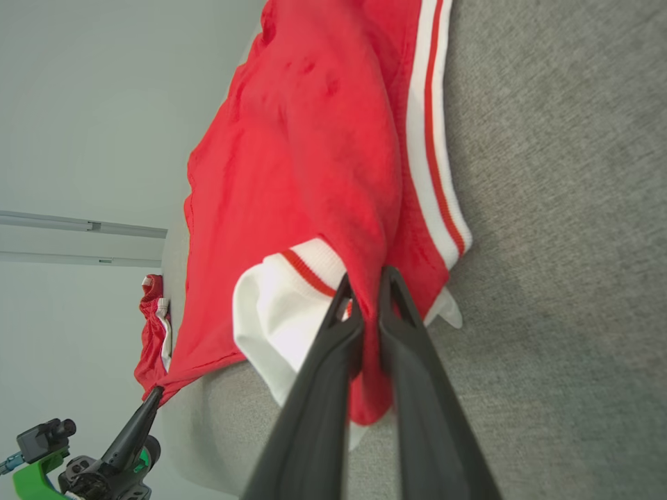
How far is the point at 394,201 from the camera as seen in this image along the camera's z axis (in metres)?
0.126

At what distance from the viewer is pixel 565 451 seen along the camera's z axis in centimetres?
11.0

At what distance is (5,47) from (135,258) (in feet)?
1.813

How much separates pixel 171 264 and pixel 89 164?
0.428 m

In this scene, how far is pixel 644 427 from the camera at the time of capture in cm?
9.2

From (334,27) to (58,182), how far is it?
90.1 centimetres

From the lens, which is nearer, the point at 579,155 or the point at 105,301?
the point at 579,155

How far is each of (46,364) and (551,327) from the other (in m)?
1.060

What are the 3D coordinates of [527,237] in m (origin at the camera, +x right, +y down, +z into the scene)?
(0.067, -0.005, 0.115)

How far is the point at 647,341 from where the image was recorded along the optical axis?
0.091 m

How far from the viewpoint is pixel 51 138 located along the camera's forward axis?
0.714m

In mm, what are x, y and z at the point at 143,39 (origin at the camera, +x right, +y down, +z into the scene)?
(-319, -354, 591)

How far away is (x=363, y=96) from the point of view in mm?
142

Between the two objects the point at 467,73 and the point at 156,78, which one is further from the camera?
the point at 156,78

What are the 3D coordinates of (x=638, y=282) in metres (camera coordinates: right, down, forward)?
(0.088, 0.010, 0.092)

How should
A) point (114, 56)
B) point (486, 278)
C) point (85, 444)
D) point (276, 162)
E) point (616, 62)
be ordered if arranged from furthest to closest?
1. point (85, 444)
2. point (114, 56)
3. point (276, 162)
4. point (486, 278)
5. point (616, 62)

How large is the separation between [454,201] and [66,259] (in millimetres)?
1071

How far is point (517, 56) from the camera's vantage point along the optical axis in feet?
0.385

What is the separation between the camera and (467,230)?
0.416ft

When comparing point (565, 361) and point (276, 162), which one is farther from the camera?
point (276, 162)

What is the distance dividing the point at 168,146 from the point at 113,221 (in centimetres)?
32.2

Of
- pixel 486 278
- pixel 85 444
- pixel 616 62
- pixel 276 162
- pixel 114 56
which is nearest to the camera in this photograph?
pixel 616 62

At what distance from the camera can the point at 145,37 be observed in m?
0.589
